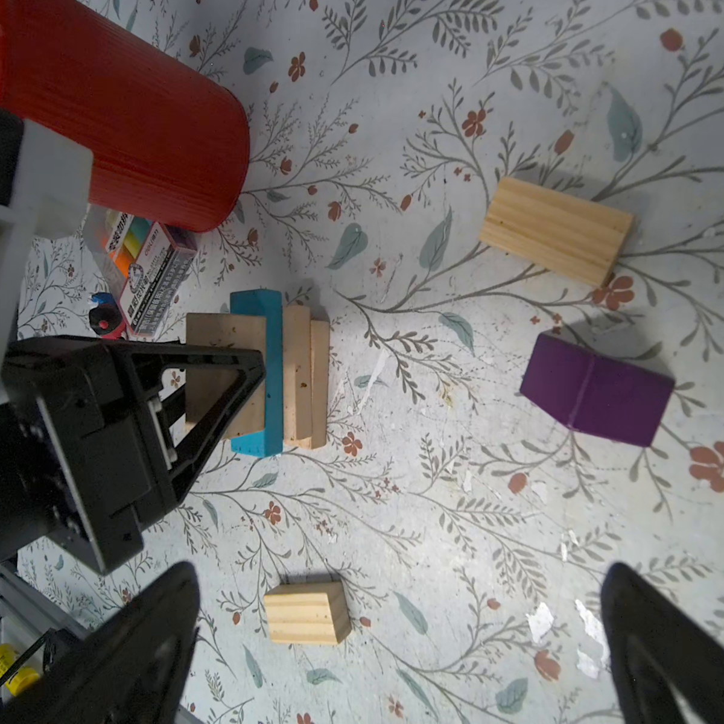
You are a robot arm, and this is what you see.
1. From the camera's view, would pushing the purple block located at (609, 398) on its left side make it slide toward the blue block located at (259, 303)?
no
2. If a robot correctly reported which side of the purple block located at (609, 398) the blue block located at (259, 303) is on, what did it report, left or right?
left
